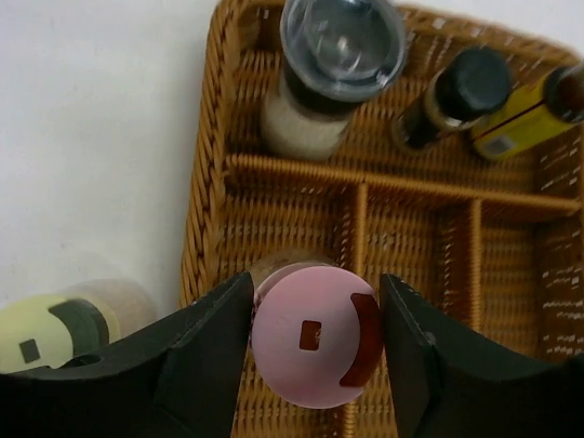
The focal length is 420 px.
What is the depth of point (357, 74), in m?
0.198
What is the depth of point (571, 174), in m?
0.326
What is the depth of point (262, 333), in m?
0.136
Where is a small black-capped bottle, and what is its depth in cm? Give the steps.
Position in the image: (472, 88)
Edges: (430, 81), (472, 125)
Span in the image = √((472 − 430)² + (125 − 81)²) = 61 px
Physical span ≈ 3.8 cm
Depth = focal length × physical span ÷ span in the image = 420 × 3.8 ÷ 61 = 26.2 cm
